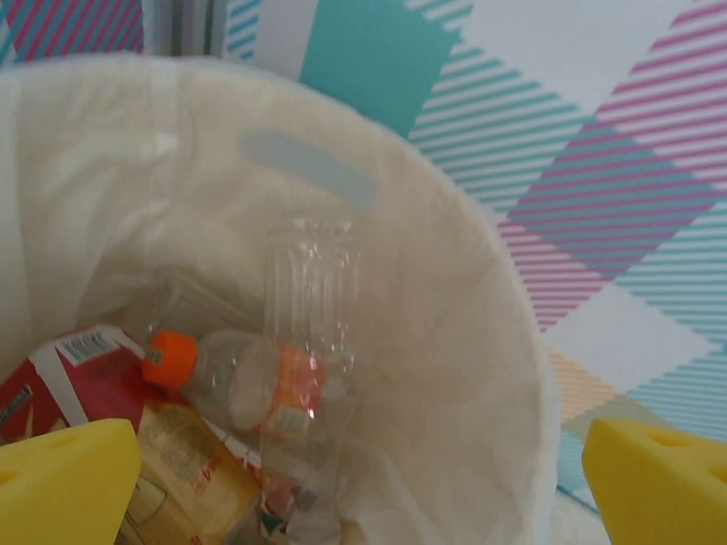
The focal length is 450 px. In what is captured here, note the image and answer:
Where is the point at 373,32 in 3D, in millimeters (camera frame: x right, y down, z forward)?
(10, -147, 270)

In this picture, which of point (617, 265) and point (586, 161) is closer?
point (586, 161)

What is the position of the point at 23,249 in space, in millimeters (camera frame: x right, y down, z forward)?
(-165, -12, 219)

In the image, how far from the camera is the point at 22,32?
22.1 centimetres

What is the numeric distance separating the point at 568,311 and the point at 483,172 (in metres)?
0.133

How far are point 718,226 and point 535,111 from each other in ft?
0.413

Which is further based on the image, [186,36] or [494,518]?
[186,36]

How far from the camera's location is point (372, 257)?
0.286m

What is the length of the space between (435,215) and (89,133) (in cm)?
17.9

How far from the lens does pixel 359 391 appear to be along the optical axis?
1.106 ft

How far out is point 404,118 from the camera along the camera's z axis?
298 millimetres

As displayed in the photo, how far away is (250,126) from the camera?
25.0 cm

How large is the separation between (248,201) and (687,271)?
0.287 meters

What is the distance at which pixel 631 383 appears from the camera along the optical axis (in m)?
0.363

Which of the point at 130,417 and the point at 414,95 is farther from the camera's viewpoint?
the point at 414,95

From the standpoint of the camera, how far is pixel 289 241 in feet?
1.005

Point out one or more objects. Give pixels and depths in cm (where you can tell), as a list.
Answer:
- bag-lined bin (477, 376): 20.8 cm
- orange-capped bottle (232, 380): 27.4 cm
- clear bottle (309, 328)

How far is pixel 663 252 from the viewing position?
281 millimetres
